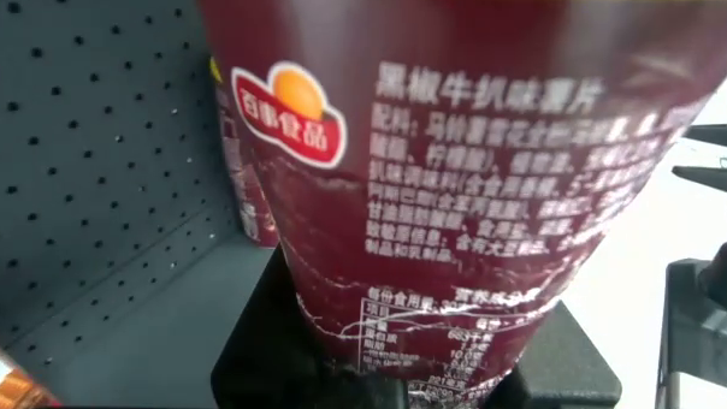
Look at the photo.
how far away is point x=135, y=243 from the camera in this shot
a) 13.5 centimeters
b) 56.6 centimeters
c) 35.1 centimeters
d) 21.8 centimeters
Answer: c)
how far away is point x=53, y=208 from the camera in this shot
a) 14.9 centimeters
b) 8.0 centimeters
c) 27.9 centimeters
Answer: c)
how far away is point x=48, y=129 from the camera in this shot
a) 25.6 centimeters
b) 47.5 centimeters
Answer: a)
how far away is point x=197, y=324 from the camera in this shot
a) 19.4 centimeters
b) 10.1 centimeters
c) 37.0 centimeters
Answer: c)
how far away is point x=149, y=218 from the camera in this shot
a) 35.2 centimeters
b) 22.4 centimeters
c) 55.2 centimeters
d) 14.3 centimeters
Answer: a)
